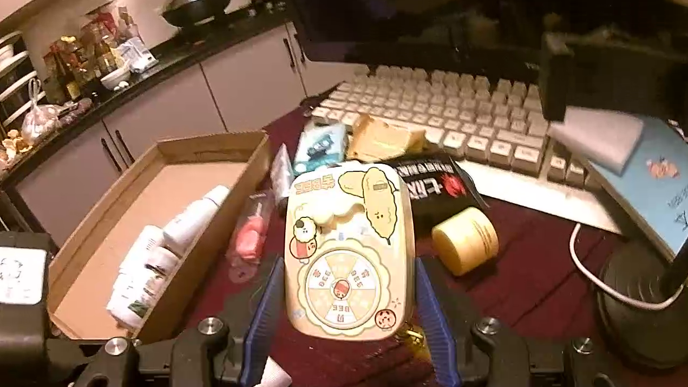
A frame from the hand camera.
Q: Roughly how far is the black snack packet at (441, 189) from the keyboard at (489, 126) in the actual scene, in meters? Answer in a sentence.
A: The actual distance between the black snack packet at (441, 189) and the keyboard at (489, 126) is close to 0.106 meters.
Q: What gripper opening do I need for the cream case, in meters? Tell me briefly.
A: In reality, the cream case is 0.045 meters wide.
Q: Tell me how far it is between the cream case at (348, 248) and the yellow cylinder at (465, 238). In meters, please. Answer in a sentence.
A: The direct distance between the cream case at (348, 248) and the yellow cylinder at (465, 238) works out to 0.126 meters.
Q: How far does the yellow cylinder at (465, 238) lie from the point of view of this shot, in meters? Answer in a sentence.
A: From the lens, the yellow cylinder at (465, 238) is about 0.206 meters away.
